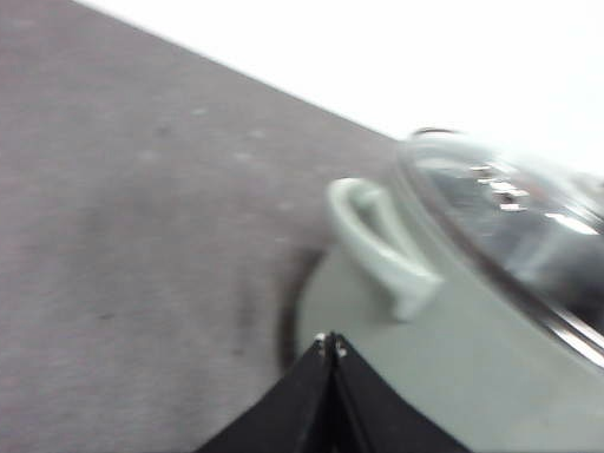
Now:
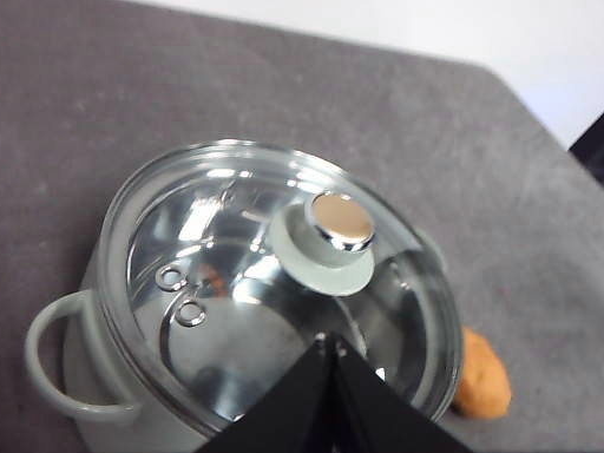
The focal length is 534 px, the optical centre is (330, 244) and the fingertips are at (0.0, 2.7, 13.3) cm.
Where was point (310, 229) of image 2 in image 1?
out of view
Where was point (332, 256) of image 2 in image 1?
out of view
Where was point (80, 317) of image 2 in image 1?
[369, 206]
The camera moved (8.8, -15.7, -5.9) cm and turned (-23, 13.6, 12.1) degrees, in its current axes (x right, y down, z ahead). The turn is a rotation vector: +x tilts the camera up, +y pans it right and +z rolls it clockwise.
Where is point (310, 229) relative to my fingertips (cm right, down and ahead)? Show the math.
In image 1: out of view, so can't triangulate
Depth by eye ≈ 29.8 cm
Right of the camera = (x - centre x) · depth / focal length = (310 - 330) · 29.8 / 534 = -1.1 cm
Down from the camera = (y - centre y) · depth / focal length = (229 - 244) · 29.8 / 534 = -0.8 cm
Offset = (right, down, depth) - fingertips = (-1.1, -0.8, 29.8) - (0.0, 2.7, 13.3) = (-1.1, -3.5, 16.5) cm
Between the fingers? no
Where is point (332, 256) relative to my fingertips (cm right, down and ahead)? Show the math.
In image 1: out of view, so can't triangulate
Depth by eye ≈ 30.7 cm
Right of the camera = (x - centre x) · depth / focal length = (332 - 330) · 30.7 / 534 = 0.1 cm
Down from the camera = (y - centre y) · depth / focal length = (256 - 244) · 30.7 / 534 = 0.7 cm
Offset = (right, down, depth) - fingertips = (0.1, 0.7, 30.7) - (0.0, 2.7, 13.3) = (0.1, -2.0, 17.4) cm
Between the fingers? no
